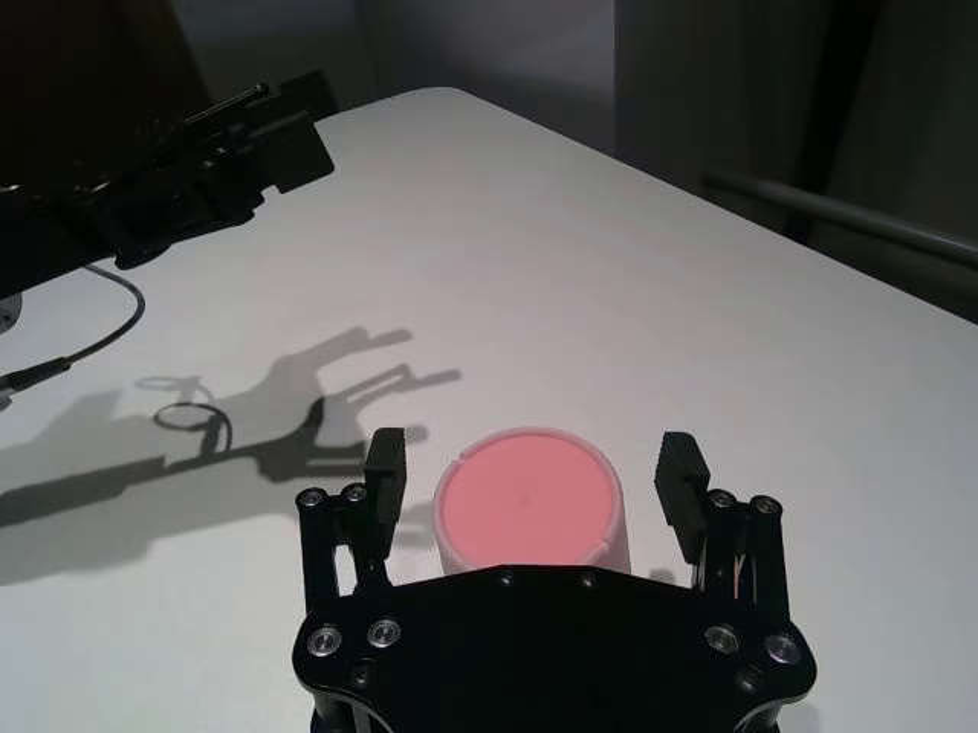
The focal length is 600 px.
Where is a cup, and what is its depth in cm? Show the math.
Location: (529, 506)
Edge pixels: (434, 501), (622, 499)
Span in pixels = √((622 - 434)² + (501 - 499)²) = 188 px
True span ≈ 5.2 cm
Distance = focal length × true span / span in pixels = 600 × 5.2 / 188 = 16.6 cm
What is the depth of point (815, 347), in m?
0.310
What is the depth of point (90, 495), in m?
0.298
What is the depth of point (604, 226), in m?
0.422
